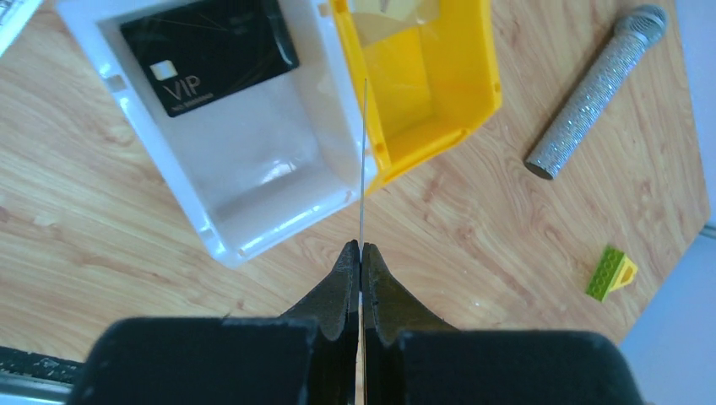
> Any idea how far the black card near (207, 51) is from the spot at (470, 229), in millimetres? A rough figure will do. Number only.
342
> Guess how far the black card near (207, 51) is from the lens. Measure in millimetres. A rough figure will do. Number only.
217
> Out of the spot at (394, 268) and the spot at (279, 187), which one is the farther away?
spot at (394, 268)
> Need depth of the white tray near (253, 240) from the camera. Measure in millimetres. A rough figure will do. Number only.
265
> How far is the spot at (470, 229) from me, looking through this camera, in millimetres? A rough figure will do. Number only.
445
> Judging by depth only, is the spot at (648, 301) nearer to the viewer than the spot at (186, 277)? True or false?
False.
